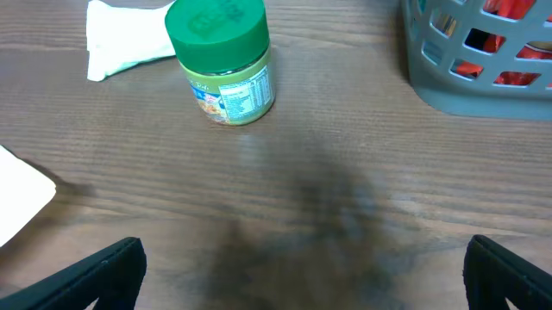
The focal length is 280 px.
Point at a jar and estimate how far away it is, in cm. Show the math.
Location: (222, 59)
Edges: (180, 65), (269, 58)
Size in the image = √((269 − 180)² + (65 − 58)²) = 89 px
Real size ≈ 6.1 cm
Depth = focal length × real size ÷ size in the image = 280 × 6.1 ÷ 89 = 19.2 cm
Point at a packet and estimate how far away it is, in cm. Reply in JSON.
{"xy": [125, 39], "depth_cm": 27.1}
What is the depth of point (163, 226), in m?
0.195
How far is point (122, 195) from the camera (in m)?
0.210
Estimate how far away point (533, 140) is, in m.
0.210
